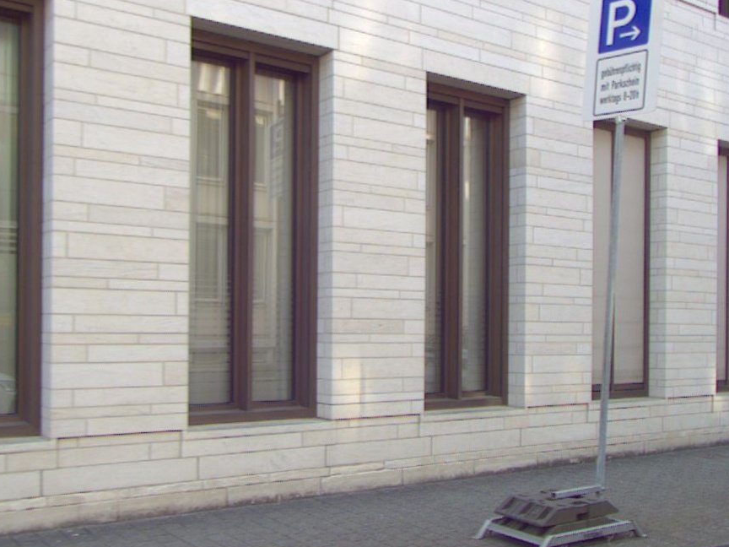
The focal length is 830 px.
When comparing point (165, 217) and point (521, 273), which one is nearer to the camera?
point (165, 217)

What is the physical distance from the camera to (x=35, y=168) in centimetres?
564

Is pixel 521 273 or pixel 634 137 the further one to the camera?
pixel 634 137

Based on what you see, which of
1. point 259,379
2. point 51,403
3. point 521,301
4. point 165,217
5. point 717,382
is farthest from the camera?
point 717,382

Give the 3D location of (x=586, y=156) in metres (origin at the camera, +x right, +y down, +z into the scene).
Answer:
(2.43, -1.23, 9.61)

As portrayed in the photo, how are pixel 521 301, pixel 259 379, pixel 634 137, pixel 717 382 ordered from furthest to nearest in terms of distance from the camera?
pixel 717 382, pixel 634 137, pixel 521 301, pixel 259 379

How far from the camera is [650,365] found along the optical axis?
10.1m

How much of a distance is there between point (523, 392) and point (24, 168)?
5245mm

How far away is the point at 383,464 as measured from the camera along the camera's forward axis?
7351mm

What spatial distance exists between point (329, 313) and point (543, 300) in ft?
8.93

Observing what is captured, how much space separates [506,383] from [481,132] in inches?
98.7

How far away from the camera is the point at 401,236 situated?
753 cm

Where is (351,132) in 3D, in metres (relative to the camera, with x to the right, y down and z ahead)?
(-0.13, -1.16, 7.25)

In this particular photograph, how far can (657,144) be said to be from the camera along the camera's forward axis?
10158 mm

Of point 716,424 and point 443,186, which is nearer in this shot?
point 443,186

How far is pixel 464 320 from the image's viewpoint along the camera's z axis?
29.6 feet

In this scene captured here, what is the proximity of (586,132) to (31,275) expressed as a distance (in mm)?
6406

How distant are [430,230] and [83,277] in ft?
12.6

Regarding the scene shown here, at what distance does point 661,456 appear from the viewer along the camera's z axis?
29.7 ft

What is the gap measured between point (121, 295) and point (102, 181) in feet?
2.61

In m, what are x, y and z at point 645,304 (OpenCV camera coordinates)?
(3.28, 0.36, 10.17)

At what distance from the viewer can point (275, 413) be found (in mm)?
6902

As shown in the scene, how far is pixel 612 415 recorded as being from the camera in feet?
31.0
